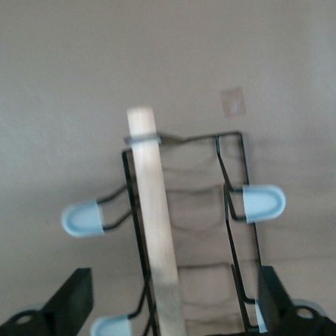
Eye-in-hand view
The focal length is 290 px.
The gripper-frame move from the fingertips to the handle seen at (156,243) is 12 millimetres to the left, 13 millimetres up and 12 millimetres forward.
